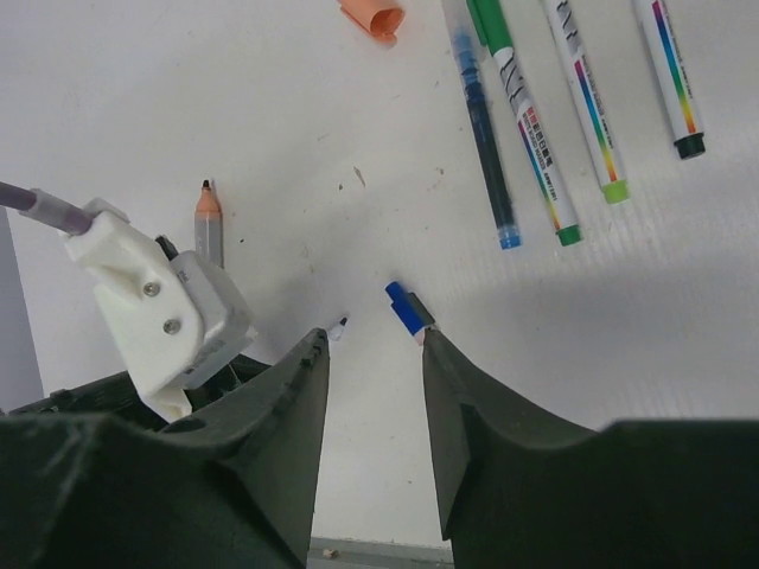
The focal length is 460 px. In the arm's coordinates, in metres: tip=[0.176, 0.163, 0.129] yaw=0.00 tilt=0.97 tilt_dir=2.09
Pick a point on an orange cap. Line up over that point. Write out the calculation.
Orange cap: at (381, 17)
Spot straight below the gripper: (505, 308)
Gap right in the picture ≈ -0.070 m
Gap up in the picture ≈ 0.160 m
Picture right, in the arm's axes = (cos(yaw), sin(yaw)) = (cos(0.00), sin(0.00)) = (1.000, 0.000)
Picture up, in the arm's axes = (-sin(yaw), cos(yaw)) = (0.000, 1.000)
Move = gap right · picture right + gap up · picture up = -0.070 · (1.000, 0.000) + 0.160 · (0.000, 1.000) = (-0.070, 0.160) m
Target = tip + move = (0.176, 0.163) + (-0.070, 0.160) = (0.106, 0.323) m
Length of the move = √((-0.070)² + 0.160²) = 0.175 m
Already lined up (within 0.02 m)? 0.175 ≥ 0.02, so no
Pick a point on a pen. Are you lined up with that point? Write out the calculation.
Pen: at (504, 50)
Spot straight below the gripper: (505, 308)
Gap right in the picture ≈ 0.002 m
Gap up in the picture ≈ 0.125 m
Picture right, in the arm's axes = (cos(yaw), sin(yaw)) = (cos(0.00), sin(0.00)) = (1.000, 0.000)
Picture up, in the arm's axes = (-sin(yaw), cos(yaw)) = (0.000, 1.000)
Move = gap right · picture right + gap up · picture up = 0.002 · (1.000, 0.000) + 0.125 · (0.000, 1.000) = (0.002, 0.125) m
Target = tip + move = (0.176, 0.163) + (0.002, 0.125) = (0.178, 0.288) m
Length of the move = √(0.002² + 0.125²) = 0.125 m
Lined up (within 0.02 m)? 0.125 ≥ 0.02, so no
